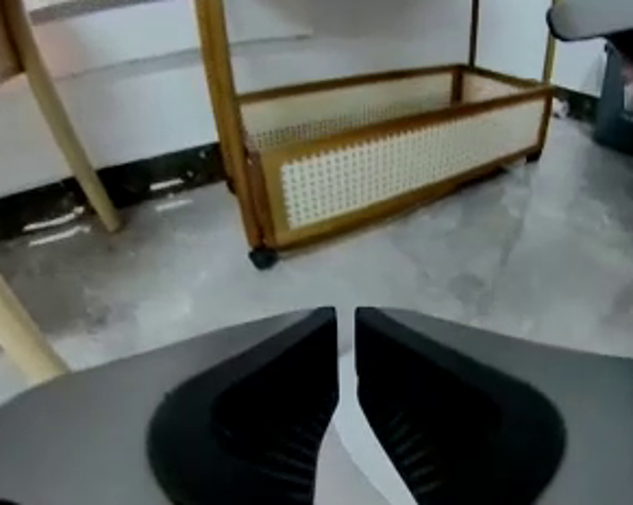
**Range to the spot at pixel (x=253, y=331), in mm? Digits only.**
100

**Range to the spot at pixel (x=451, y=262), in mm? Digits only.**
488

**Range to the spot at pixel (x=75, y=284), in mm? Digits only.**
508

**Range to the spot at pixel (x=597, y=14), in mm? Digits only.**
98

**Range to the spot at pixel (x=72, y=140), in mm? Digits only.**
461

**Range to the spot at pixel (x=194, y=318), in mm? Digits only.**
456

